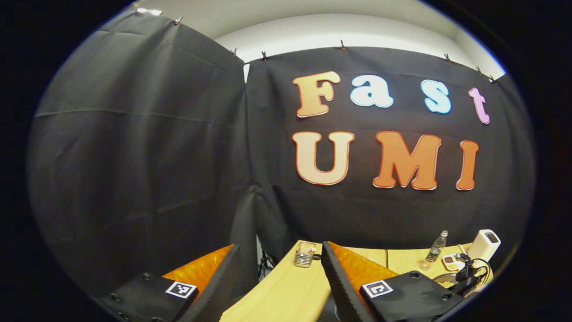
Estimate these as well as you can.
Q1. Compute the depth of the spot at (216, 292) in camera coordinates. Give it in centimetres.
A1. about 7 centimetres

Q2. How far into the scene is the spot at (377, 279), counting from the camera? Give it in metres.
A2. about 0.07 metres

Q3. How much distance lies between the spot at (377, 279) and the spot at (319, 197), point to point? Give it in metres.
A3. about 0.87 metres

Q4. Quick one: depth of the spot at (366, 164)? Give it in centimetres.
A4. about 80 centimetres

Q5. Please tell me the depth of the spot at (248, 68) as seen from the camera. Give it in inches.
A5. about 44 inches

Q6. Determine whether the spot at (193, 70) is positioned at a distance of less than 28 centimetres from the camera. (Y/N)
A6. N

